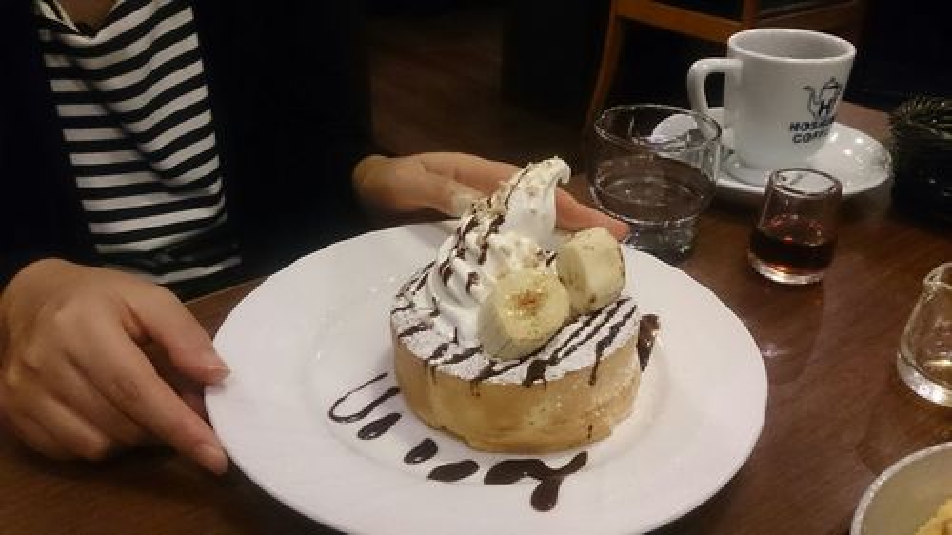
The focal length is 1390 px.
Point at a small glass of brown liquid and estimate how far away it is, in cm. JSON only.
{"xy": [796, 227], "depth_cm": 79.5}
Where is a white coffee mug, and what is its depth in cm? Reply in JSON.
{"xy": [775, 94], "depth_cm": 86.3}
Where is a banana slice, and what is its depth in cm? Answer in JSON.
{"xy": [522, 313], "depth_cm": 65.7}
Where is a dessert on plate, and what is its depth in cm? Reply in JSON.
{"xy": [520, 326], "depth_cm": 65.3}
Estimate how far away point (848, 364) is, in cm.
71.8
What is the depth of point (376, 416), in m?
0.682
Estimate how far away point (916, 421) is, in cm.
68.4
